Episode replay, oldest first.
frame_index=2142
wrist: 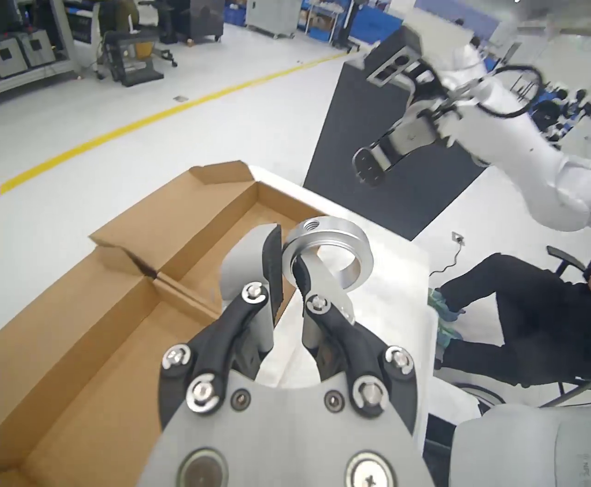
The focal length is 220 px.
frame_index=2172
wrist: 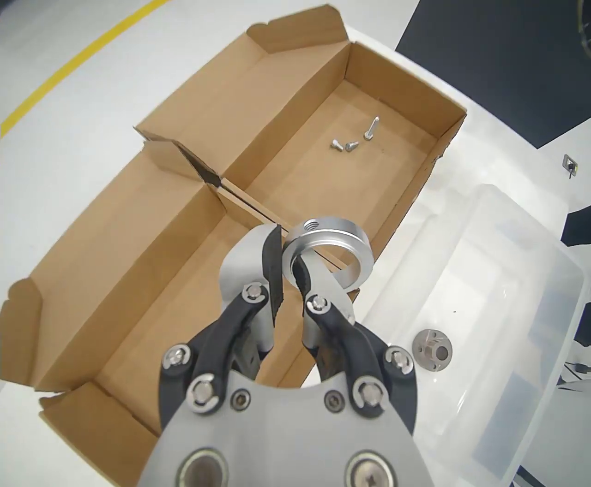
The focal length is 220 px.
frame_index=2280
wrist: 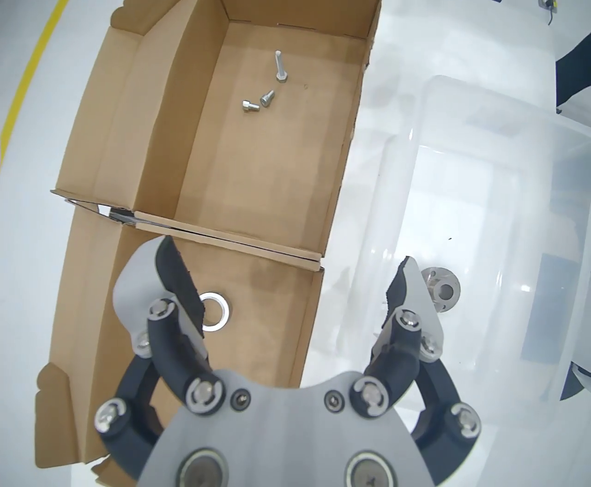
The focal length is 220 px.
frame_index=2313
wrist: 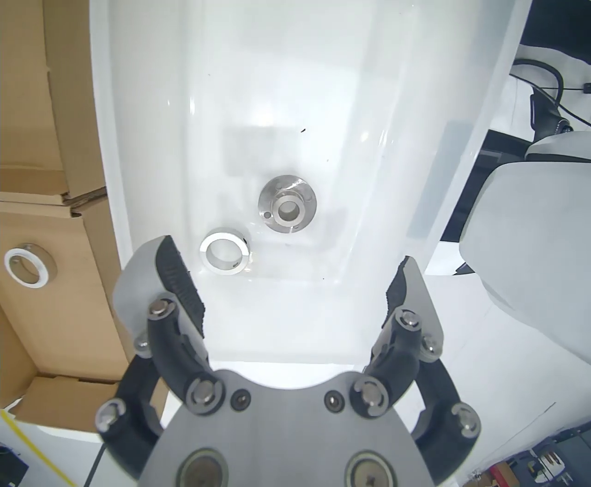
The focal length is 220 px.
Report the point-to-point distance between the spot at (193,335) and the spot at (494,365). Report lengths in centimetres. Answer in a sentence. From the spot at (193,335) to the spot at (494,365) it is 256.9 centimeters.
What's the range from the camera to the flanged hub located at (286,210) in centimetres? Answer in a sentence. The distance from the camera to the flanged hub located at (286,210) comes out to 19.9 centimeters.
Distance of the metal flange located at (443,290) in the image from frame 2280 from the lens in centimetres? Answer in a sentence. The distance between the lens and the metal flange located at (443,290) in the image from frame 2280 is 25.2 centimeters.
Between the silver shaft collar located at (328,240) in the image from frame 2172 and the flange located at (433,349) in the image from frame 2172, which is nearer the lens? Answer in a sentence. When the flange located at (433,349) in the image from frame 2172 and the silver shaft collar located at (328,240) in the image from frame 2172 are compared by distance to the camera, the closer is the silver shaft collar.
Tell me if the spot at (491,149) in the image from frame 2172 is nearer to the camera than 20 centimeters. no
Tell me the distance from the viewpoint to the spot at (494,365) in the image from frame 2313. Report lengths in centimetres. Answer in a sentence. From the lens, the spot at (494,365) in the image from frame 2313 is about 170.0 centimeters away.
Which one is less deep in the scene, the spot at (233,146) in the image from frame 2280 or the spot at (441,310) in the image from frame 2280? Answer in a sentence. Of the spot at (233,146) in the image from frame 2280 and the spot at (441,310) in the image from frame 2280, nearest the camera position is the spot at (441,310) in the image from frame 2280.
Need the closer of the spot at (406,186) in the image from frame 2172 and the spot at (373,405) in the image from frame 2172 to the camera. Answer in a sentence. Of the spot at (373,405) in the image from frame 2172 and the spot at (406,186) in the image from frame 2172, the one nearer the lens is the spot at (373,405) in the image from frame 2172.
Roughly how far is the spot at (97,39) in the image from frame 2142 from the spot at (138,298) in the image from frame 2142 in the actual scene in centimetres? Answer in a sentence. In the real scene, the spot at (97,39) in the image from frame 2142 and the spot at (138,298) in the image from frame 2142 are separated by 319.5 centimeters, point to point.
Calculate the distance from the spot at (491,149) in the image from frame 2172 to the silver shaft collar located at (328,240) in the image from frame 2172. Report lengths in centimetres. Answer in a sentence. Going straight from the spot at (491,149) in the image from frame 2172 to the silver shaft collar located at (328,240) in the image from frame 2172 covers 47.8 centimeters.
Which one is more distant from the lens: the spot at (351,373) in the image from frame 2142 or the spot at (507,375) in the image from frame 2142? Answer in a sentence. Between the spot at (351,373) in the image from frame 2142 and the spot at (507,375) in the image from frame 2142, the more distant from the lens is the spot at (507,375) in the image from frame 2142.
